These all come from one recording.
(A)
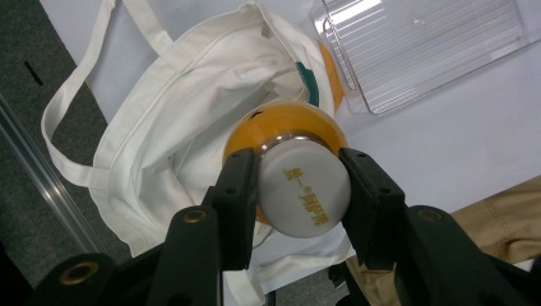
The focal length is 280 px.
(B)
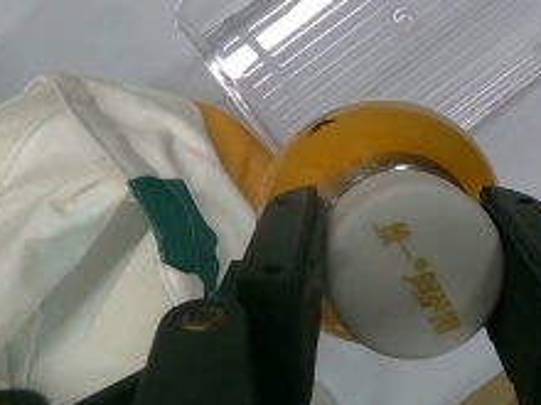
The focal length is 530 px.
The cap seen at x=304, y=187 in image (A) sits 8.9 centimetres from the camera.
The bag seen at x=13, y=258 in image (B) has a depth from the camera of 30.9 centimetres.
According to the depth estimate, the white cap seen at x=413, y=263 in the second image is 8.6 centimetres from the camera.
